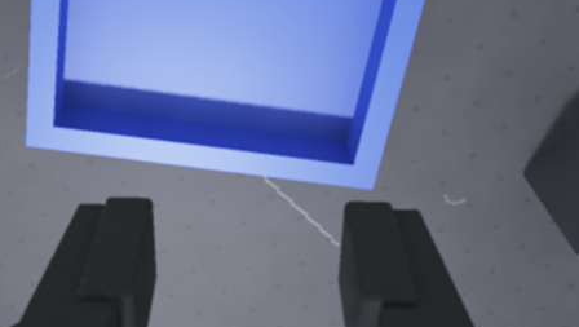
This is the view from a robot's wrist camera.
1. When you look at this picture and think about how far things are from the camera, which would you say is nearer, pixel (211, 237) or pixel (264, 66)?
pixel (264, 66)
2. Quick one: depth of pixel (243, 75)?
21.0 centimetres
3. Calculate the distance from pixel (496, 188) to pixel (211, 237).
8.9 centimetres
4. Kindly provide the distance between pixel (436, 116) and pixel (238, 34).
6.4 centimetres
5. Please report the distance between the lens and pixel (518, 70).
21.9 centimetres
